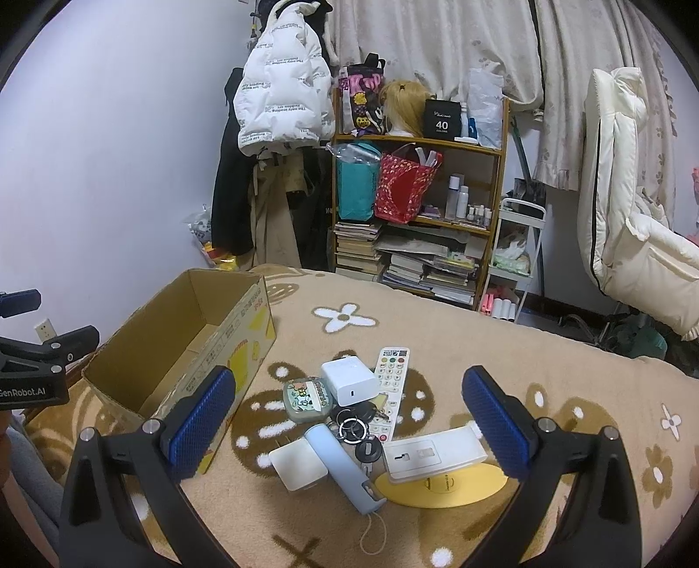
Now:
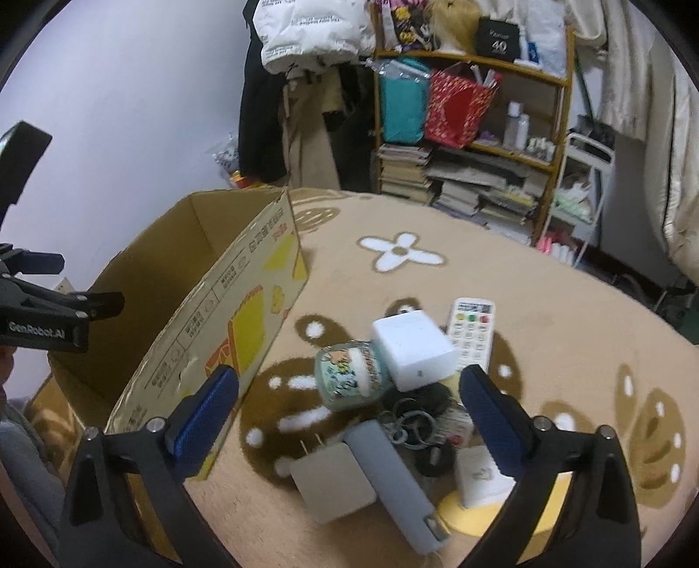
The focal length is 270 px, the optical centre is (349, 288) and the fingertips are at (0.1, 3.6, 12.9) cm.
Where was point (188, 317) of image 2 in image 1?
[207, 354]
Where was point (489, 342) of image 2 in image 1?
[404, 375]
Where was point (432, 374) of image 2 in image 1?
[361, 395]
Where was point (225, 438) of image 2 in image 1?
[220, 442]
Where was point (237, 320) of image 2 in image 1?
[232, 360]
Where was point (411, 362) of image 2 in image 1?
[346, 385]
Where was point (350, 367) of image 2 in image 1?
[306, 392]
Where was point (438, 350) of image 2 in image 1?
[364, 378]
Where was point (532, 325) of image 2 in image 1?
[443, 363]
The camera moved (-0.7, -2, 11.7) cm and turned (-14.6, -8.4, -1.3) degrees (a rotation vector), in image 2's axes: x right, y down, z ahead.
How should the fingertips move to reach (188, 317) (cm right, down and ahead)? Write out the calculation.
Match in image 1: (207, 354)
Lens distortion: large, but it mostly cancels out here
With the camera's turn undone = (207, 354) rotated by (14.6, 8.4, 1.3) degrees = (257, 279)
Shift in x = 257 - 188 = 69 px
Pixels from centre = 257 - 349 = -92 px
Depth = (focal length * move right - pixels from centre * move ahead) / shift = (270 * (-0.7) - (-92) * 11.7) / 69 = (-189 - (-1076.4)) / 69 = 887.4 / 69 = 12.9 cm
Right of the camera ≈ -8.8 cm
Down from the camera ≈ 1.6 cm
From the fingertips = (right, down, depth) - fingertips = (-8.8, 1.6, 12.9) - (0.1, 3.6, 12.9) = (-8.9, -2.0, 0.0) cm
If I closed now, would that point be between the fingertips? no
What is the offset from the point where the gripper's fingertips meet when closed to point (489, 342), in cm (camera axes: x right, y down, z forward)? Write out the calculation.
Match in image 1: (404, 375)
Lens distortion: too large to triangulate
Depth by eye ≈ 21.1 cm
Right of the camera ≈ 12.4 cm
Down from the camera ≈ 4.7 cm
From the fingertips = (right, down, depth) - fingertips = (12.4, 4.7, 21.1) - (0.1, 3.6, 12.9) = (12.3, 1.1, 8.2) cm
If I closed now, would that point be between the fingertips? no
